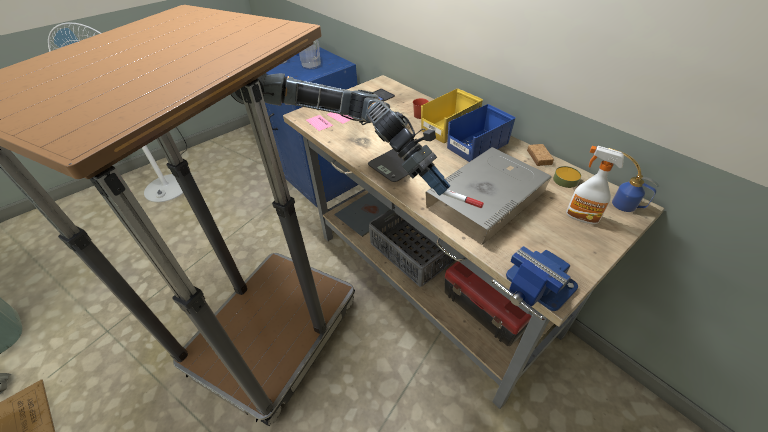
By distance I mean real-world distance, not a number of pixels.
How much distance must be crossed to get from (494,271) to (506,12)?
974mm

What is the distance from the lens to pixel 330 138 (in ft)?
5.51

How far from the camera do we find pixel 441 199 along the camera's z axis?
124.8cm

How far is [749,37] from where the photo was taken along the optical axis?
0.95m

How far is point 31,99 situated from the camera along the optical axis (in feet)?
2.67

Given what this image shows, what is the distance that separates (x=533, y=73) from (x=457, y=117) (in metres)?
0.33

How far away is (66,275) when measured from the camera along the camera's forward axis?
2315 millimetres

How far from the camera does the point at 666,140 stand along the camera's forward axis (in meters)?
1.20

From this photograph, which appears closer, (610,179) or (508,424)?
(610,179)

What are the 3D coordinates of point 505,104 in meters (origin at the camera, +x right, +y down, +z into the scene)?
(0.518, -0.476, 1.604)

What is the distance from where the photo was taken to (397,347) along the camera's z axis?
6.283 ft

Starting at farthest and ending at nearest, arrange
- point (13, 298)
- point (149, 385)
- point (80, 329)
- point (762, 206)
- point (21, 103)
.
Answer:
point (13, 298) → point (80, 329) → point (149, 385) → point (762, 206) → point (21, 103)

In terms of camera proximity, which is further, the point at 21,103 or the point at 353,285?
the point at 353,285

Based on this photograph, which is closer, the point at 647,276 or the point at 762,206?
the point at 762,206

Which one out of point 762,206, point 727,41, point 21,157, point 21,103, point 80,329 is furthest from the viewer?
point 21,157

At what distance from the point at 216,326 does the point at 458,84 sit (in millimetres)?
1413

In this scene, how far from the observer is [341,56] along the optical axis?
237.3 cm

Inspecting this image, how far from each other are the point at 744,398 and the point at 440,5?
1.95m

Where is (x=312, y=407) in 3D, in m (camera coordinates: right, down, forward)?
(-0.327, 0.877, 1.722)

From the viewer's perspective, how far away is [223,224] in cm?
259.1

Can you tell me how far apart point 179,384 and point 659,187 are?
7.213ft

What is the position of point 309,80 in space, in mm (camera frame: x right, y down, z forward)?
(-418, -760, 2109)

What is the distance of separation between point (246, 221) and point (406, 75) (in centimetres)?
146.2
